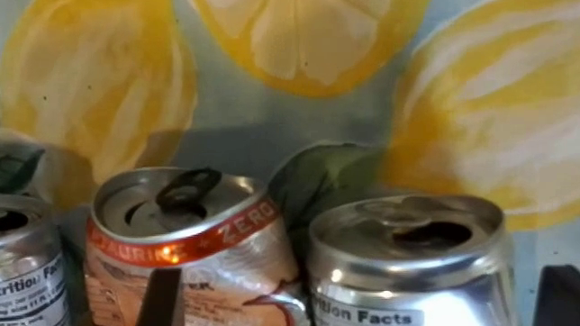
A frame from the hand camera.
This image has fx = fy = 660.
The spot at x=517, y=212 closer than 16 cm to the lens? No.
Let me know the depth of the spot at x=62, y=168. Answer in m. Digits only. 0.233
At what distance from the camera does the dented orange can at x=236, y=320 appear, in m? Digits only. 0.193
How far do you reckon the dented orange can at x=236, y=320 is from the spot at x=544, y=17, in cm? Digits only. 12.5
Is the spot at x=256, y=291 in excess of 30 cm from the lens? No.
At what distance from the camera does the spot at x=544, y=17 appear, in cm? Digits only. 19.9
